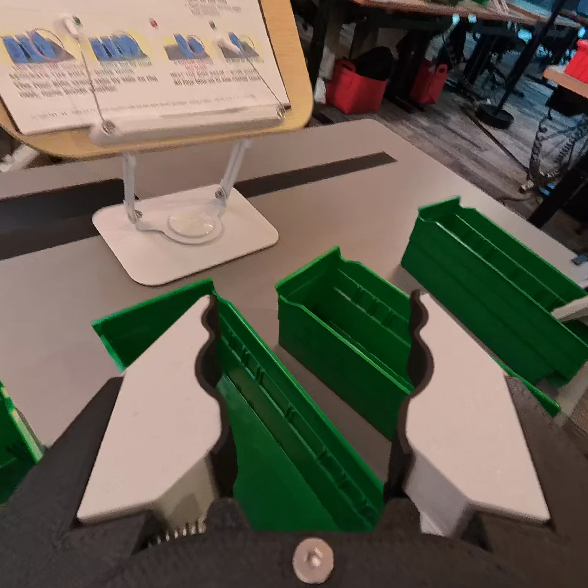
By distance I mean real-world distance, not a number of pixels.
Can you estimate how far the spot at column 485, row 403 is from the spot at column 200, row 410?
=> I get 0.07 metres.
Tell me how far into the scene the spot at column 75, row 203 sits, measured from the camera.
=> It's 0.52 metres away.
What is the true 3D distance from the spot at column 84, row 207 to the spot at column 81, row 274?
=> 0.14 metres or so.
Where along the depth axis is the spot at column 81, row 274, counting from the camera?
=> Somewhere near 0.44 metres.
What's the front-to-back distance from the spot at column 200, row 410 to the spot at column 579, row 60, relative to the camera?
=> It's 1.32 metres deeper.
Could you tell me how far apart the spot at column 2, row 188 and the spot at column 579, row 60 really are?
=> Roughly 1.97 metres in a straight line.
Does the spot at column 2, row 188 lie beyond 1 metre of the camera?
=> no
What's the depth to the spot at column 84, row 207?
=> Roughly 0.52 metres from the viewpoint.
